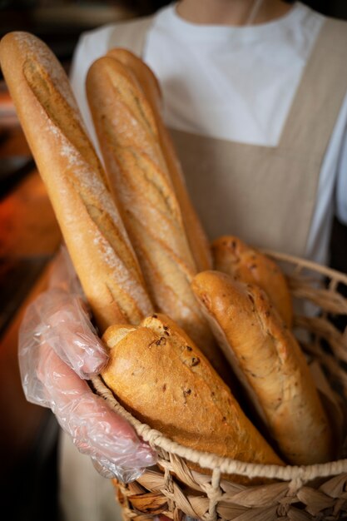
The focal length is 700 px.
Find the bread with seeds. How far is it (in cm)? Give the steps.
Position in the image: (180, 390)
Endpoints: (108, 329), (281, 463)
Span in the image = sqrt((281 - 108)^2 + (463 - 329)^2) = 219 px
Real span ≈ 17.9 cm
Depth = focal length * real span / span in the image = 700 * 17.9 / 219 = 57.2 cm
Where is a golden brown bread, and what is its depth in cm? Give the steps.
Position in the image: (146, 196)
Endpoints: (101, 59), (219, 369)
Span in the image = sqrt((219 - 101)^2 + (369 - 59)^2) = 332 px
Real span ≈ 34.0 cm
Depth = focal length * real span / span in the image = 700 * 34.0 / 332 = 71.7 cm
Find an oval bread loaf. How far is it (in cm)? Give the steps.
Position in the image: (267, 365)
Endpoints: (212, 270), (322, 462)
Span in the image = sqrt((322 - 212)^2 + (462 - 270)^2) = 221 px
Real span ≈ 20.0 cm
Depth = focal length * real span / span in the image = 700 * 20.0 / 221 = 63.3 cm
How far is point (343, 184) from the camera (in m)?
0.856
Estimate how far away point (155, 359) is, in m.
0.567
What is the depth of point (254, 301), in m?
0.643
